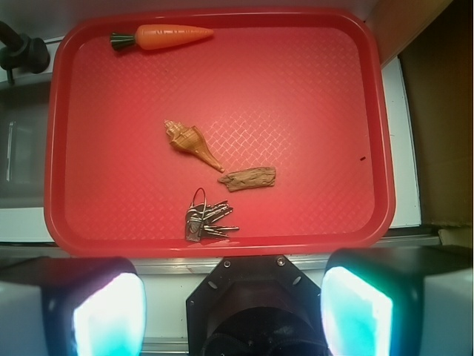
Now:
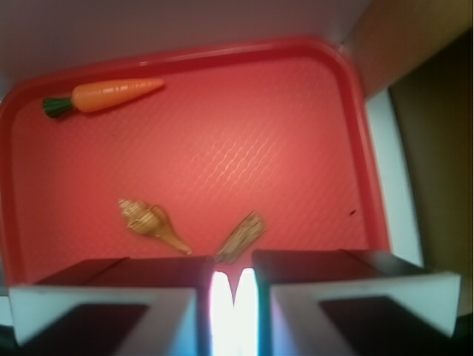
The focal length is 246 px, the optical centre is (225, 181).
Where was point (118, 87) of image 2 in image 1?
[176, 30]
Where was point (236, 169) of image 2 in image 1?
[266, 110]
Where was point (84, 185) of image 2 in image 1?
[134, 109]
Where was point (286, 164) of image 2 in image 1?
[309, 111]
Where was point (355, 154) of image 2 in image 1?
[368, 109]
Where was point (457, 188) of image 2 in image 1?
[454, 138]
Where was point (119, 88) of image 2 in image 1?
[177, 31]
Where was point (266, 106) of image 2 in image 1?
[297, 62]
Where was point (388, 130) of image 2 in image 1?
[398, 96]
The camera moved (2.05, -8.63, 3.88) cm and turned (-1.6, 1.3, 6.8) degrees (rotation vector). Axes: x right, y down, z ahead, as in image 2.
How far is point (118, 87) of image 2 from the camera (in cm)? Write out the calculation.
Same point in image 1: (176, 30)
Lens distortion: too large to triangulate
Depth ≈ 24.5 cm
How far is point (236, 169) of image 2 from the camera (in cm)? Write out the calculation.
Same point in image 1: (266, 110)
Lens distortion: small
Corrected for the turn = (266, 110) rotated by (1.6, -1.3, -6.8) degrees = (251, 99)
Disparity in y = 99 - 169 = -70 px
Pixels from centre = 99 - 181 = -82 px
Depth = (focal length · move down - pixels from centre · move ahead) / disparity = (246 · (-8.63) - (-82) · 3.88) / (-70) = (-2122.98 - (-318.16)) / (-70) = -1804.82 / (-70) = 25.8 cm
